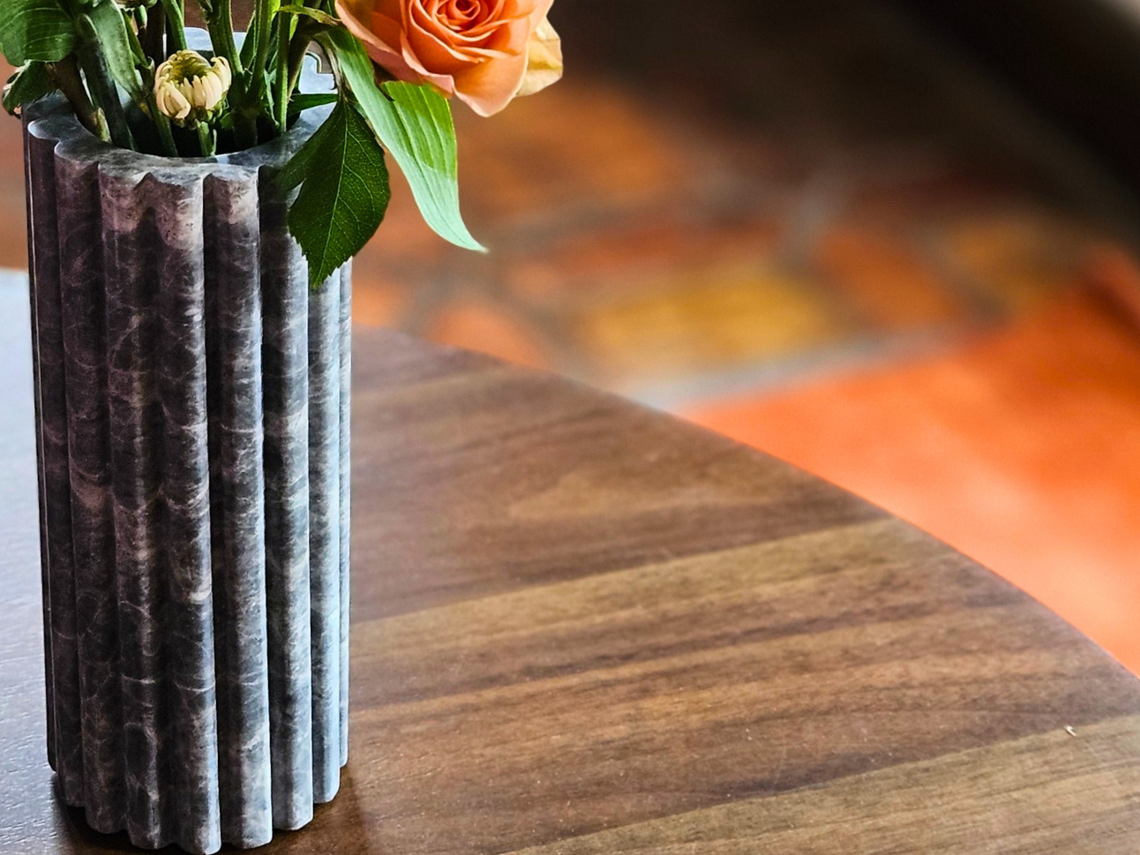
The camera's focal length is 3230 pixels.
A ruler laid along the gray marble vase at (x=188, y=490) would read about 0.20 m.
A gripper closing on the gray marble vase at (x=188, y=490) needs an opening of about 0.09 m.
